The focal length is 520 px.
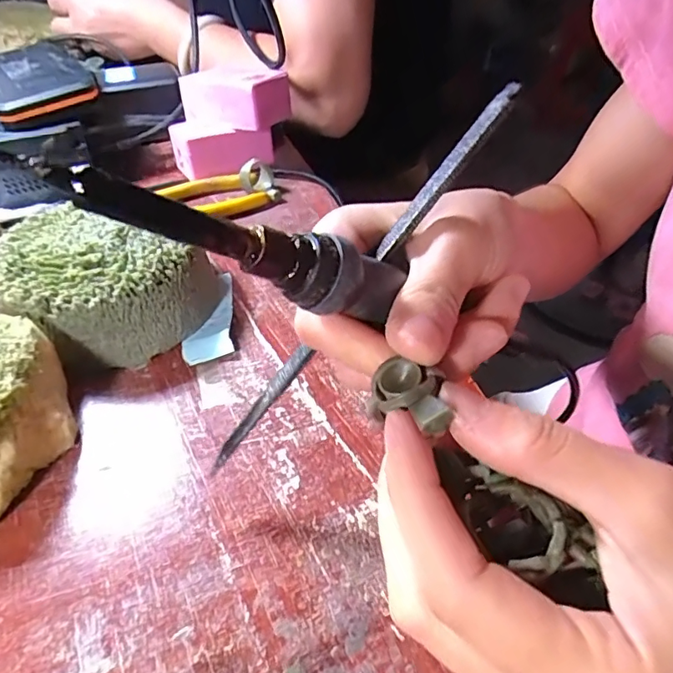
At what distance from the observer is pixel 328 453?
22.1 centimetres

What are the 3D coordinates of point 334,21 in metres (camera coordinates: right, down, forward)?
(-0.002, -0.264, 0.432)

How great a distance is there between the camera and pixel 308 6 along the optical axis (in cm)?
42.6

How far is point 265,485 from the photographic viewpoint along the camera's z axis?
0.689 ft

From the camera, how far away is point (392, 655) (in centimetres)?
16.5

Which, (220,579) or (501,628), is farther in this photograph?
(220,579)

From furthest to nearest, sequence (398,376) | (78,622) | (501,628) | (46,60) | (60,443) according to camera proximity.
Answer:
(46,60) → (60,443) → (78,622) → (398,376) → (501,628)

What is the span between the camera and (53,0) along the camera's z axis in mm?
535

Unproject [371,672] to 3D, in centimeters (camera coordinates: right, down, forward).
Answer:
(1.1, 10.5, 16.1)

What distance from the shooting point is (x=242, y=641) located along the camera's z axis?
0.552ft

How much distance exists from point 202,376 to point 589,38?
2295mm

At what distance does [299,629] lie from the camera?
0.17m

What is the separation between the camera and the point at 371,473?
21.4 cm

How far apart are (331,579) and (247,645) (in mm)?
34

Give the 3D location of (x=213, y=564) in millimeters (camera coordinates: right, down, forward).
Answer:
(-45, 83, 187)

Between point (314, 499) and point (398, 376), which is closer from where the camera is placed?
point (398, 376)

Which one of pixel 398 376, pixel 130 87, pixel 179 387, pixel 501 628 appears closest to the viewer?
pixel 501 628

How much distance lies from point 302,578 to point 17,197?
13.23 inches

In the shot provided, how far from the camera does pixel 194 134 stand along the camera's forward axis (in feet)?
1.26

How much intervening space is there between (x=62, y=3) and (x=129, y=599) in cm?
60.1

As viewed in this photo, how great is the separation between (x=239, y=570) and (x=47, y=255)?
0.18 metres

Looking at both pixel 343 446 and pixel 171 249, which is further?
pixel 171 249

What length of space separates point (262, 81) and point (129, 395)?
248mm
